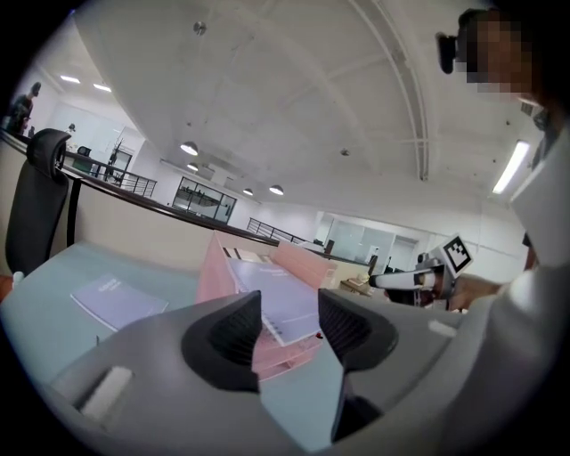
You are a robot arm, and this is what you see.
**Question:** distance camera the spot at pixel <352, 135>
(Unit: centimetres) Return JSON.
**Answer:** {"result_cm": 250.7}

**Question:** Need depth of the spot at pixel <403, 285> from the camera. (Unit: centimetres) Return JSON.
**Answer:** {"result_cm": 17.3}

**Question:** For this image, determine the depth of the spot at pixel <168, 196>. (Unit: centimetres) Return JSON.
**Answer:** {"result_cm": 488.1}

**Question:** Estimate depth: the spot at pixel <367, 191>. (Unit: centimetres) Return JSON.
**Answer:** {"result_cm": 341.9}

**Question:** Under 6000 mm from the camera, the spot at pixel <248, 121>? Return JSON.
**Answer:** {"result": true}

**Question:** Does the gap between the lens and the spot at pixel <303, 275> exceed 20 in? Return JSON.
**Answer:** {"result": false}

